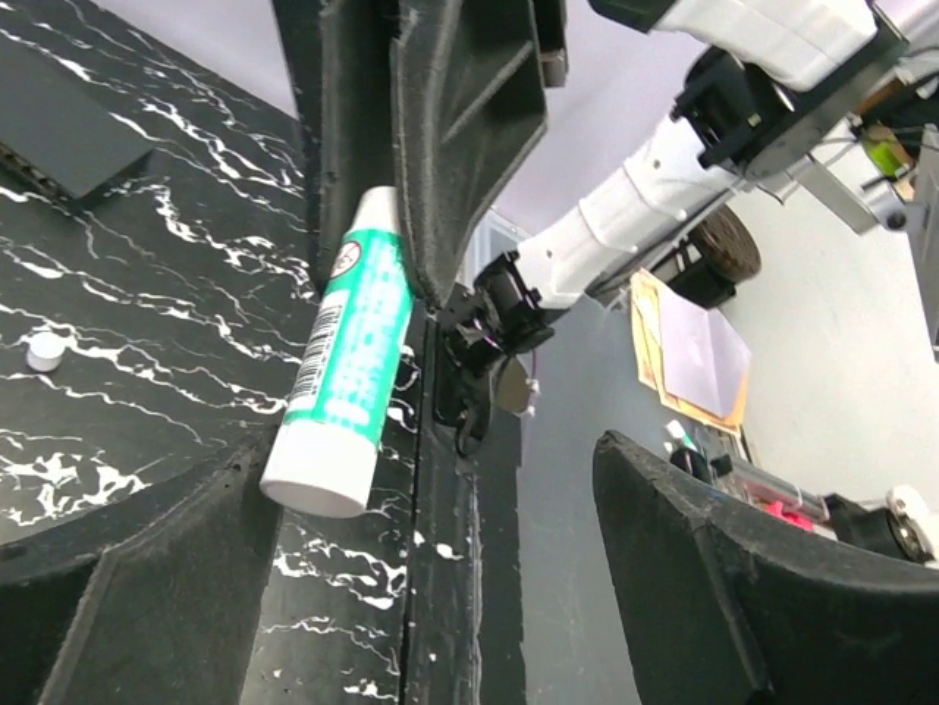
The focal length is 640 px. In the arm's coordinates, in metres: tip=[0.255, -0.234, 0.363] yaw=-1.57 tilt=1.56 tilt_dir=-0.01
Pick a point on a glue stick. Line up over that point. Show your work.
Glue stick: pixel (323, 456)
Going straight down, the gripper lands at: (103, 690)
Error right in the image ≈ -0.034 m (as if seen from straight overhead; perspective puts the point's pixel right of the landing spot)
Error up in the image ≈ -0.024 m (as if seen from straight overhead; perspective puts the point's pixel above the landing spot)
Image right, in the arm's axes = (cos(yaw), sin(yaw)) = (cos(-1.57), sin(-1.57)) = (0.001, -1.000)
Image up, in the arm's axes = (-sin(yaw), cos(yaw)) = (1.000, 0.001)
Move = error right · image right + error up · image up = -0.034 · (0.001, -1.000) + (-0.024) · (1.000, 0.001) = (-0.024, 0.034) m
Target = tip + move = (0.255, -0.234) + (-0.024, 0.034) = (0.231, -0.200) m
Length of the move = √((-0.024)² + 0.034²) = 0.042 m
Lined up already (within 0.02 m)? 0.042 ≥ 0.02, so no
